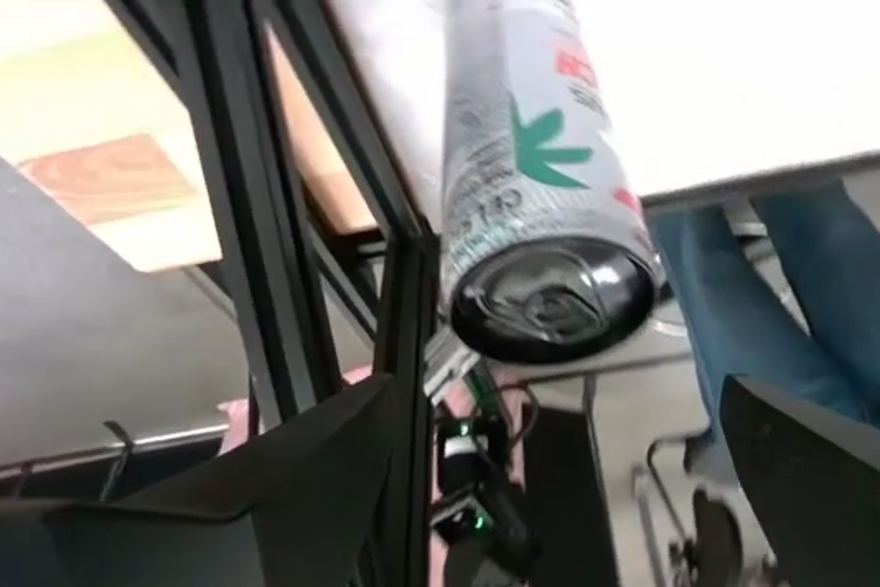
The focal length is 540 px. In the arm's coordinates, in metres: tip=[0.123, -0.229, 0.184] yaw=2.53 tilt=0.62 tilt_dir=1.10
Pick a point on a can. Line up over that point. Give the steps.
Can: at (546, 272)
Going straight down, the gripper lands at: (522, 199)
Error right in the picture ≈ 0.005 m
Error up in the picture ≈ -0.015 m
Picture right, in the arm's axes = (cos(yaw), sin(yaw)) = (cos(2.53), sin(2.53)) = (-0.819, 0.574)
Picture up, in the arm's axes = (-sin(yaw), cos(yaw)) = (-0.574, -0.819)
Move = error right × picture right + error up × picture up = 0.005 × (-0.819, 0.574) + (-0.015) × (-0.574, -0.819) = (0.005, 0.015) m
New position = tip + move = (0.123, -0.229) + (0.005, 0.015) = (0.128, -0.214) m
Length of the move = √(0.005² + 0.015²) = 0.016 m
Lined up before the move (within 0.02 m)? 0.016 < 0.02, so yes
